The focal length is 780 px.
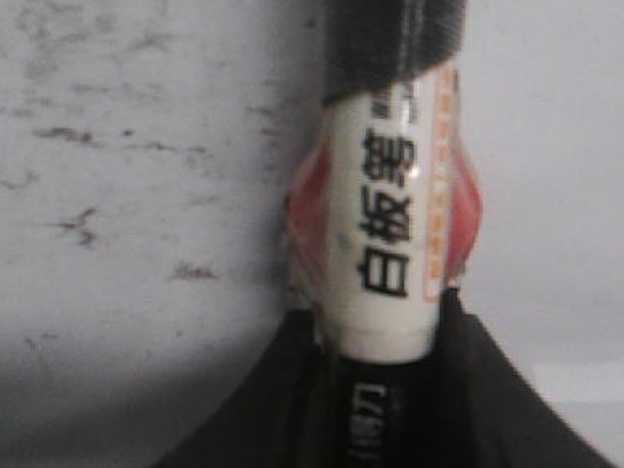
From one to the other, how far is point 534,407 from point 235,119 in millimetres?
66

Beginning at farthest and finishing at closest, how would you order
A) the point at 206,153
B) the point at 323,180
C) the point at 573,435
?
the point at 206,153 > the point at 323,180 > the point at 573,435

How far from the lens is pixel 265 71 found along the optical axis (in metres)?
0.125

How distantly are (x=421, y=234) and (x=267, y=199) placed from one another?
0.040m

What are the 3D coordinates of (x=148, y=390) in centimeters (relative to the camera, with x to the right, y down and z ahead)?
(-3.0, 2.9, 15.2)

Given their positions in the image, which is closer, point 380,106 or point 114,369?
point 380,106

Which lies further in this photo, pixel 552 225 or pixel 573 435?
pixel 552 225

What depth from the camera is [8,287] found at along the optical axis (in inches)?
5.64

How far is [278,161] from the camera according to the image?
13.1cm

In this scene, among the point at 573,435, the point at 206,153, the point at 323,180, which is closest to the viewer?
the point at 573,435

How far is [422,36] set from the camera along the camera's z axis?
9.6cm

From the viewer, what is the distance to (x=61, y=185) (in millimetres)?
135

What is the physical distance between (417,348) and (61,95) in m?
0.069

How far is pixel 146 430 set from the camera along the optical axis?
155 millimetres

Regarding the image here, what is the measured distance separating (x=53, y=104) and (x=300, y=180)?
0.144ft

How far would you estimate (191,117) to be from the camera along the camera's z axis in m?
0.129

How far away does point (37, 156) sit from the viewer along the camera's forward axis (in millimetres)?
133

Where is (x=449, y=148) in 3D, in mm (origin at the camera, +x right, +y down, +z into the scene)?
(18, -11, 102)

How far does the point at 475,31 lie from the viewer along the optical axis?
12.2 cm

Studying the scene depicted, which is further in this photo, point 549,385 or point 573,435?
point 549,385

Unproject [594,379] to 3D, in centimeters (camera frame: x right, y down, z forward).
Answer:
(5.4, 2.8, 14.8)

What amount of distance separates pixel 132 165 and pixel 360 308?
0.166 feet

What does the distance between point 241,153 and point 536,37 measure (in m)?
0.051
